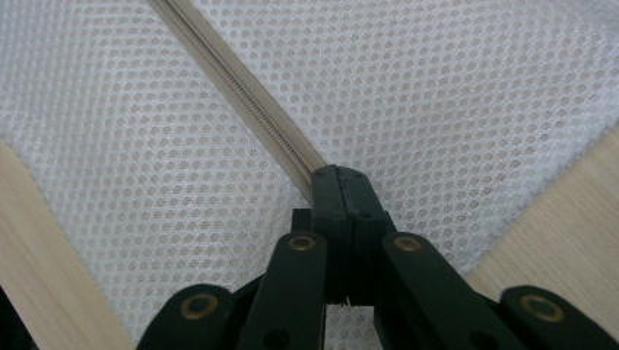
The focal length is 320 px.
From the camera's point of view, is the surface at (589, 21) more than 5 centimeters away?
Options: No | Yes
Yes
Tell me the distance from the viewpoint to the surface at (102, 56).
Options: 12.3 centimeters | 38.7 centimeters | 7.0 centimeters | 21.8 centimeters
12.3 centimeters
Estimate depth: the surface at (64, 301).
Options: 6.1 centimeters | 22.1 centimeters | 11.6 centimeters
11.6 centimeters
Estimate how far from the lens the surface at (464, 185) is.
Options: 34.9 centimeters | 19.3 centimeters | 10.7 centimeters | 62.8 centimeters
10.7 centimeters
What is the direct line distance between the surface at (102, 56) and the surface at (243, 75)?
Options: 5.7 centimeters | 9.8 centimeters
5.7 centimeters
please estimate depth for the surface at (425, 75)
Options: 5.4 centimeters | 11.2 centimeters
11.2 centimeters
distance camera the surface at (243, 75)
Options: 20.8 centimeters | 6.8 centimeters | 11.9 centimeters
11.9 centimeters
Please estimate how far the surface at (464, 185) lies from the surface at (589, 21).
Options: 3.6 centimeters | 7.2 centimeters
7.2 centimeters
